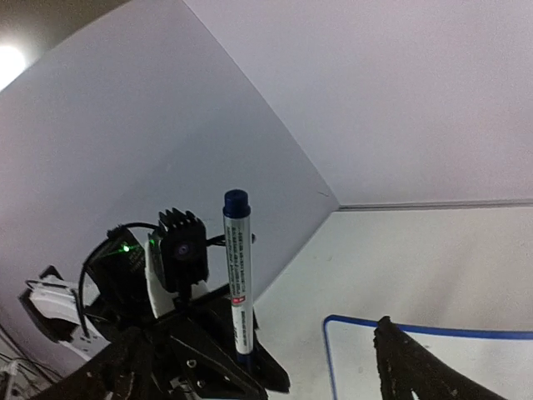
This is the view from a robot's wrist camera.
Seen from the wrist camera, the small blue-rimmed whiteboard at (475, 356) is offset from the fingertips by 17.4 cm to the right.
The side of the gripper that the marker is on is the left.
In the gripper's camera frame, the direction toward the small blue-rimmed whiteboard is down.
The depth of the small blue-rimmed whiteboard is 16.5 cm.
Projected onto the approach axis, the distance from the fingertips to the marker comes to 3.0 cm.
